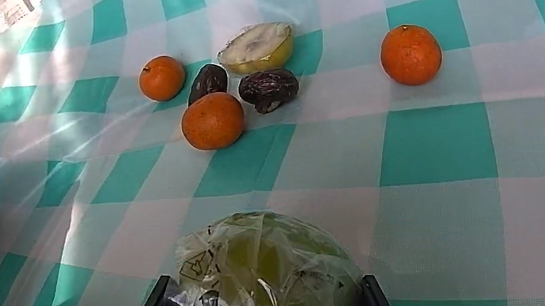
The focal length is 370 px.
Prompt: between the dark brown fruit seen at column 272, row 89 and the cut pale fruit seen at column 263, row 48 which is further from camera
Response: cut pale fruit

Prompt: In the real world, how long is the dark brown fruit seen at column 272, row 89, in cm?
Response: 3.6

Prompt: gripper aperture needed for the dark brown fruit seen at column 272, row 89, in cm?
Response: 2.6

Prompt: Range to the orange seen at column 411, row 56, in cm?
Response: 19.0

